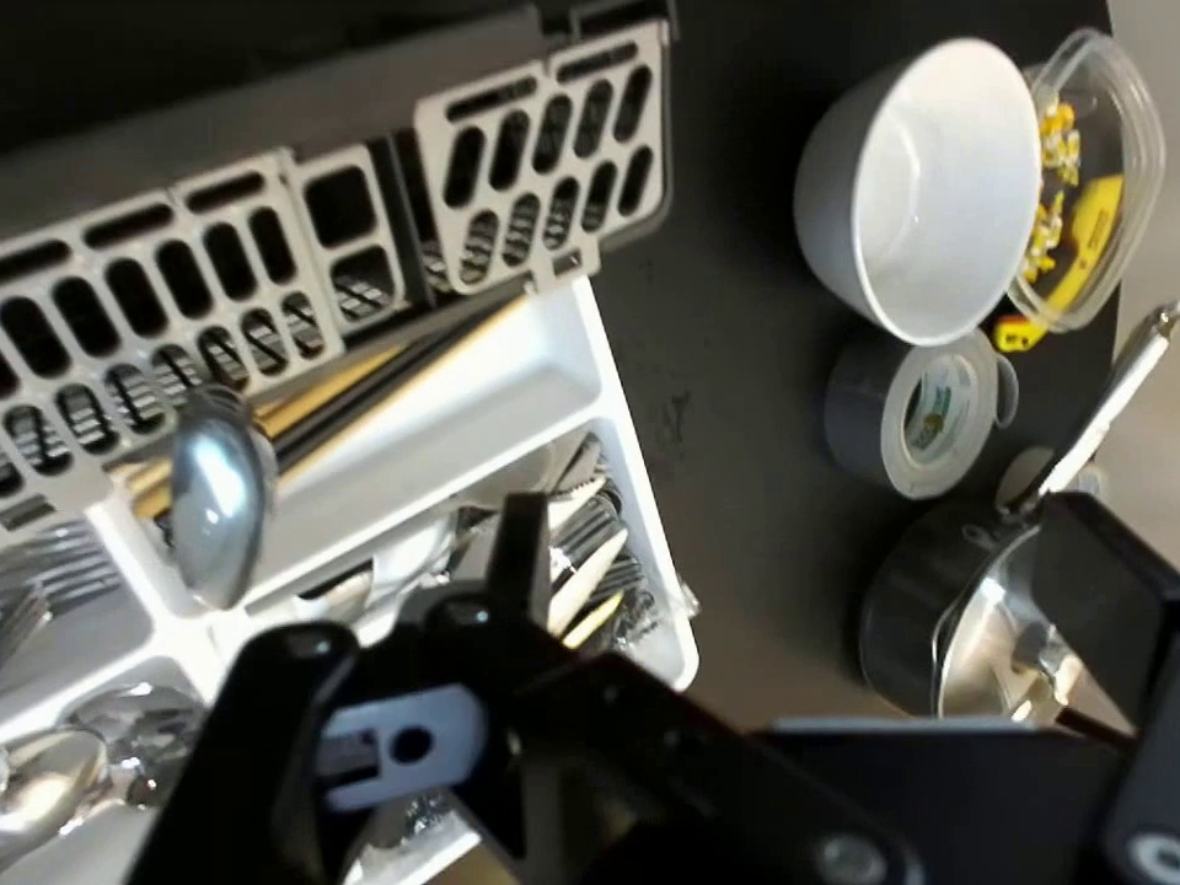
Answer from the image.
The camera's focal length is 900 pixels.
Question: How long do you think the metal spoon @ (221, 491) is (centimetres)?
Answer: It's about 6 cm long.

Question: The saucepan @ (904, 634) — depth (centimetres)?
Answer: I'd estimate 67 cm.

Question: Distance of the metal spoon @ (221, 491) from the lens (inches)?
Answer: About 9 in from the camera.

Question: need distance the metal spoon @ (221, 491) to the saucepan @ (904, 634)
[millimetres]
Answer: roughly 556 mm

